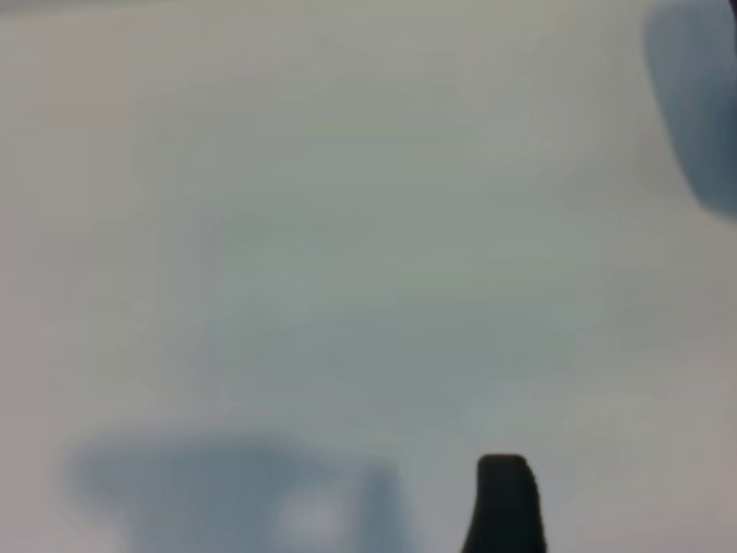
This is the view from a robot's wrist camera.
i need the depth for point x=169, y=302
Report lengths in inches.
around 19.1 inches

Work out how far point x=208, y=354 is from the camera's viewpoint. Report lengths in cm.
around 46.3 centimeters

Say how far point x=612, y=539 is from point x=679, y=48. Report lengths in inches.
around 15.2 inches

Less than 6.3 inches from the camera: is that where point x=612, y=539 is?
no

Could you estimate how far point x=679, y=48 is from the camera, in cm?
around 56.0 centimeters

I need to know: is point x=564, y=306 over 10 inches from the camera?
yes

